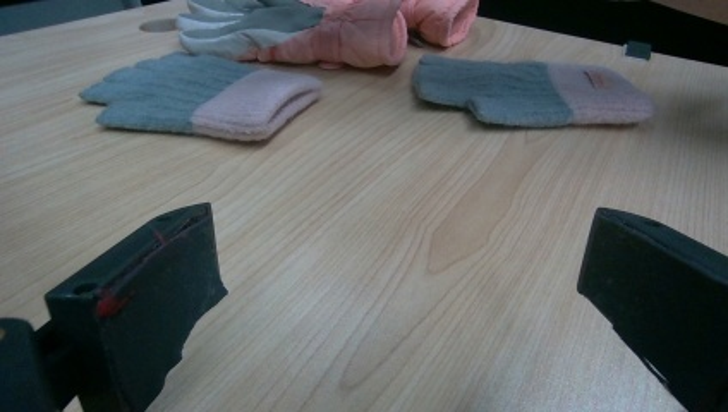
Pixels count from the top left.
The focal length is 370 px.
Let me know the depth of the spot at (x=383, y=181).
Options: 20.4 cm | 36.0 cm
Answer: 20.4 cm
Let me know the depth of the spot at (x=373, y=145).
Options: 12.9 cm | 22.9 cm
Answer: 22.9 cm
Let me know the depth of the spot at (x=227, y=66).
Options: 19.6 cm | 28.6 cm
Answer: 28.6 cm
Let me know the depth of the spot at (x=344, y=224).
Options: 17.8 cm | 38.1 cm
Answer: 17.8 cm
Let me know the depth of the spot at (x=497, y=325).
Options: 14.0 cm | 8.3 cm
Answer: 14.0 cm
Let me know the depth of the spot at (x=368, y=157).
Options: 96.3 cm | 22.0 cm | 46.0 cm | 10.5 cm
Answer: 22.0 cm
